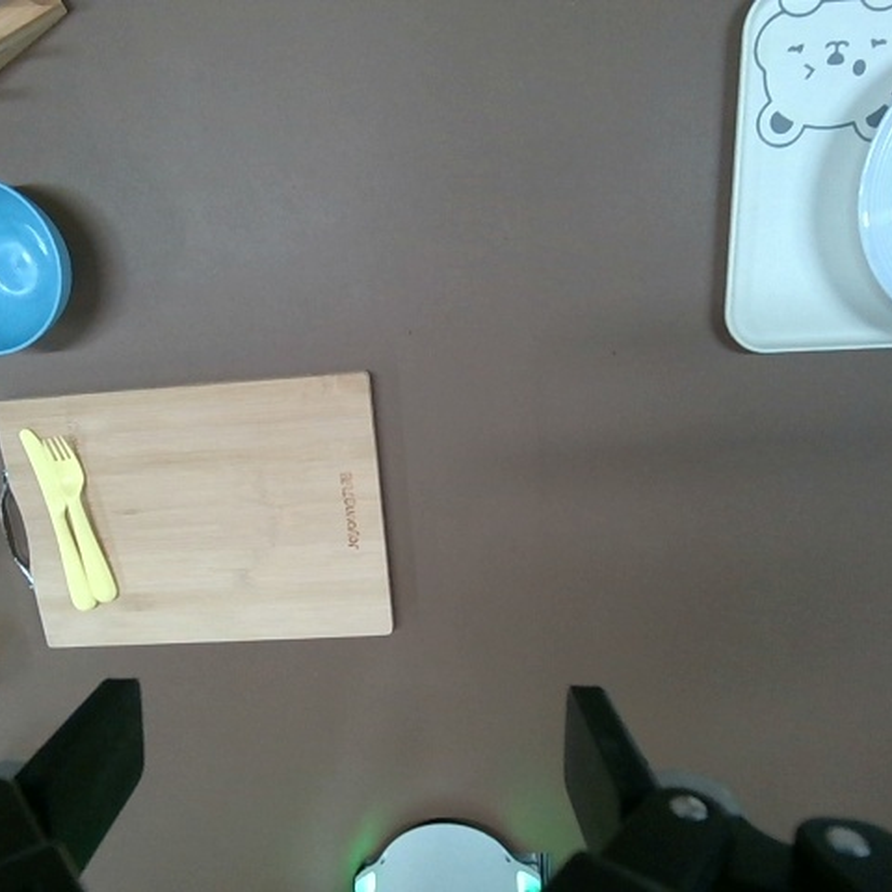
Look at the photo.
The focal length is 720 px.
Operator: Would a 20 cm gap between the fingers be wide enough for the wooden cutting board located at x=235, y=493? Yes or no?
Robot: No
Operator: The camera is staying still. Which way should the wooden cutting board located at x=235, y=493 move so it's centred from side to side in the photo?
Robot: Right
